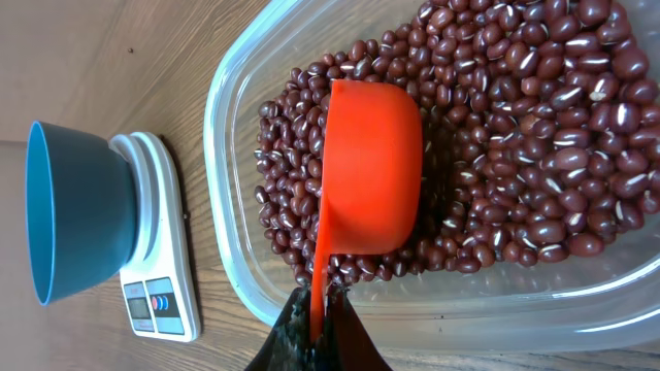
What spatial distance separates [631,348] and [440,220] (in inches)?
2.94

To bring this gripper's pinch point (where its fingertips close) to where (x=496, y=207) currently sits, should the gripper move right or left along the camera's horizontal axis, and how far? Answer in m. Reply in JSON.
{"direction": "right", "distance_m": 0.054}

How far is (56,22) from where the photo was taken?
47.5 cm

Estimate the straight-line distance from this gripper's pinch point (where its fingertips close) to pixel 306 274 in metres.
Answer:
0.035

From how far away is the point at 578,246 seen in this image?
87 mm

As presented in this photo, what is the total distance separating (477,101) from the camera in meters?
0.109

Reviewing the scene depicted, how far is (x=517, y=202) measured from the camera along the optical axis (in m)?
0.104

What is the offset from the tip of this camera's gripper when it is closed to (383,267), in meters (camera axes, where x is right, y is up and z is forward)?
(0.020, 0.005, 0.024)

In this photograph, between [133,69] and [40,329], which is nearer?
[133,69]

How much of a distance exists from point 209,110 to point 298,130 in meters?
0.044

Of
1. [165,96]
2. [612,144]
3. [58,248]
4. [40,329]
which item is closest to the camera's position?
[612,144]

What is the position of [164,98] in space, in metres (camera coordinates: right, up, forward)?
(-0.177, 0.093, 0.362)

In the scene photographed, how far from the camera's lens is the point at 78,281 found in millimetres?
280

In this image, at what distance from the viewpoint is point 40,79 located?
23.89 inches

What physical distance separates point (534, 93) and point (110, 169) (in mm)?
317

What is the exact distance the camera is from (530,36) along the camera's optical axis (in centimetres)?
9.4

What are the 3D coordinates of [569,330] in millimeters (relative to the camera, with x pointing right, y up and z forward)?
(89, -54, 122)

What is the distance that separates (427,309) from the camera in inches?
6.29

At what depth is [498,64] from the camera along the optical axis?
10.4cm

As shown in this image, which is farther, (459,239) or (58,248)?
(58,248)

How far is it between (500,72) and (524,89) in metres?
0.011

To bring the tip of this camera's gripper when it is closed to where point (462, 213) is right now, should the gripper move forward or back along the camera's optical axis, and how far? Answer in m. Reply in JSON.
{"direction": "forward", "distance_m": 0.020}

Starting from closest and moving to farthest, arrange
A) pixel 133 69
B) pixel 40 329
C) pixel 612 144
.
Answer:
pixel 612 144 < pixel 133 69 < pixel 40 329

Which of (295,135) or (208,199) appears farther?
(208,199)

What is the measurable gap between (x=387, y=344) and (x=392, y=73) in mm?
135

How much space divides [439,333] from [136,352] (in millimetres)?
436

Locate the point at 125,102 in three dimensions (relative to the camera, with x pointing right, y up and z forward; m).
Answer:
(-0.273, 0.110, 0.449)
